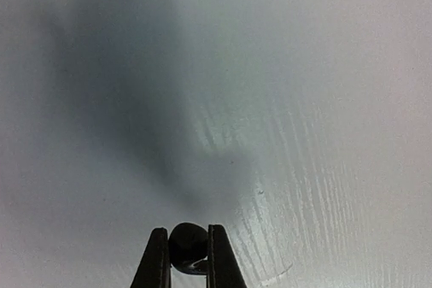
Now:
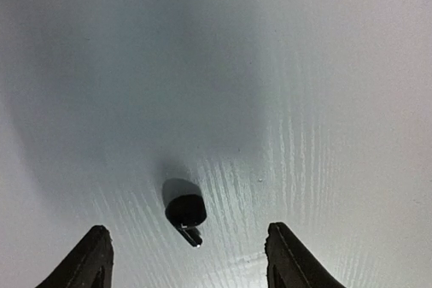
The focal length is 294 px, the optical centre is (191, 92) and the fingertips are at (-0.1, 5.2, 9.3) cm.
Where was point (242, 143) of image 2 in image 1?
[233, 154]
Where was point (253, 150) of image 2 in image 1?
[247, 161]
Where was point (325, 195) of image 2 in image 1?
[335, 197]
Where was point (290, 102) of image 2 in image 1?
[275, 103]
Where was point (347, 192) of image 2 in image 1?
[359, 191]
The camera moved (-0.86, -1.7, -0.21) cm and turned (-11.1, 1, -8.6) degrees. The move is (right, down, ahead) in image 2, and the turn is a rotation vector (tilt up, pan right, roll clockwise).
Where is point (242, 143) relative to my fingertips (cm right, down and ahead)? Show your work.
Match in image 1: (233, 154)
Lens distortion: small
Corrected for the turn = (233, 154) rotated by (11.1, -1, 8.6) degrees = (222, 101)
Shift in y = 101 - 143 = -42 px
Pixels from centre = 101 - 92 = 9 px
Depth = (focal length × move down - pixels from centre × move ahead) / shift = (294 × (-1.7) - 9 × (-0.21)) / (-42) = (-499.8 - (-1.89)) / (-42) = -497.91 / (-42) = 11.9 cm
Right of the camera = (x - centre x) × depth / focal length = (242 - 191) × 11.9 / 294 = 2.1 cm
Down from the camera = (y - centre y) × depth / focal length = (143 - 92) × 11.9 / 294 = 2.1 cm
From the fingertips = (right, down, depth) - fingertips = (2.1, 2.1, 11.9) - (-0.1, 5.2, 9.3) = (2.2, -3.1, 2.6) cm
If I closed now, would that point be between the fingertips? no
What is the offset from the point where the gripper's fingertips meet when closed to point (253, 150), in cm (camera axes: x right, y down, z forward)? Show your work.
Match in image 1: (247, 161)
Lens distortion: small
Corrected for the turn = (247, 161) rotated by (11.1, -1, 8.6) degrees = (234, 110)
Shift in y = 110 - 150 = -40 px
Pixels from centre = 110 - 92 = 18 px
Depth = (focal length × move down - pixels from centre × move ahead) / shift = (294 × (-1.7) - 18 × (-0.21)) / (-40) = (-499.8 - (-3.78)) / (-40) = -496.02 / (-40) = 12.4 cm
Right of the camera ≈ 2.7 cm
Down from the camera ≈ 2.6 cm
From the fingertips = (right, down, depth) - fingertips = (2.7, 2.6, 12.4) - (-0.1, 5.2, 9.3) = (2.8, -2.6, 3.1) cm
If I closed now, would that point be between the fingertips? no
